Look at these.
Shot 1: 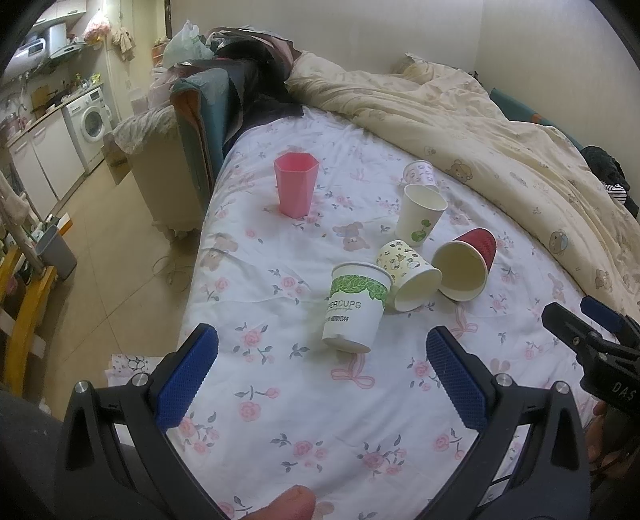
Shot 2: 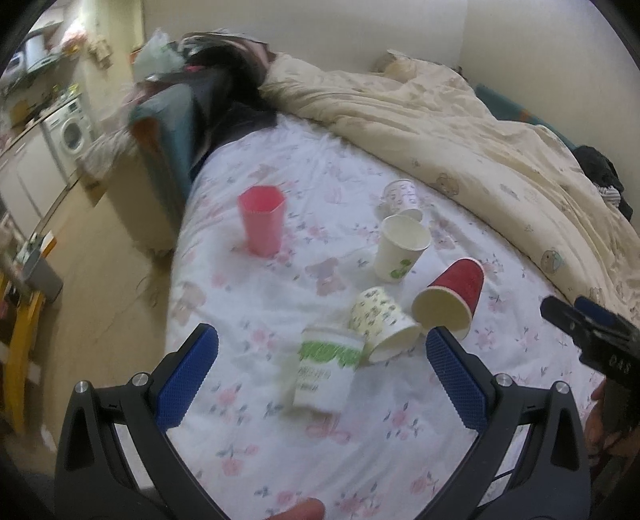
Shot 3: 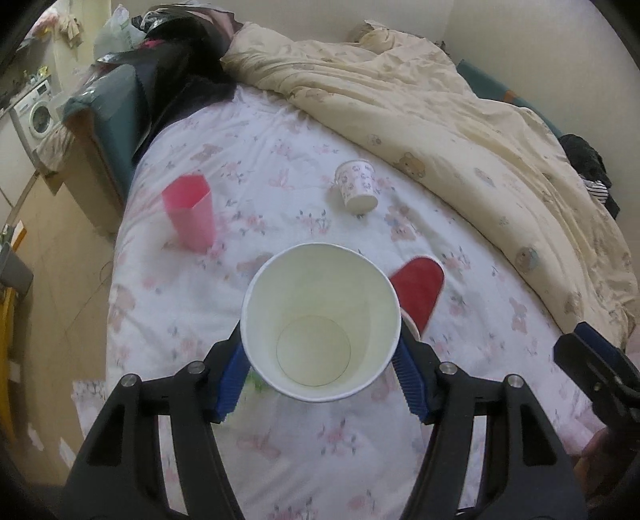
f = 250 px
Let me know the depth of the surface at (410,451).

213 mm

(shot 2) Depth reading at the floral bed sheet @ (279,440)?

209 mm

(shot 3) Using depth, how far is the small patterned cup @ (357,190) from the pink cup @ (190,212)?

239 mm

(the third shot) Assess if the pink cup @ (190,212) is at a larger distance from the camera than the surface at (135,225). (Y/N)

N

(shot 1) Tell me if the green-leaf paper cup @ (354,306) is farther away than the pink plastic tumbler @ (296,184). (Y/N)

N

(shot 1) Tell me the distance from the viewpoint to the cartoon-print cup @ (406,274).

265 mm

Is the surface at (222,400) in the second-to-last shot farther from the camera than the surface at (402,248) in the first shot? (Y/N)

N

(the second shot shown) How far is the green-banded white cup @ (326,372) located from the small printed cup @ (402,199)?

323 mm

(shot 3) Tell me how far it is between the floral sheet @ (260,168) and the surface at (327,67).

431 mm

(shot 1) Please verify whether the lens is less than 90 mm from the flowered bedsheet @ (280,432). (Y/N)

N

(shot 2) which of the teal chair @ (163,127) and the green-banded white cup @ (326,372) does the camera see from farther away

The teal chair

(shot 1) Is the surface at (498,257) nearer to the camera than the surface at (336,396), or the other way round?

The surface at (336,396)

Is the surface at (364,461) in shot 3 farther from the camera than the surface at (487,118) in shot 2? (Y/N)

N

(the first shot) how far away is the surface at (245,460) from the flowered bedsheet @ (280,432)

47 mm

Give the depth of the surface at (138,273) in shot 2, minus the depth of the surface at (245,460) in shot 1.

716 mm

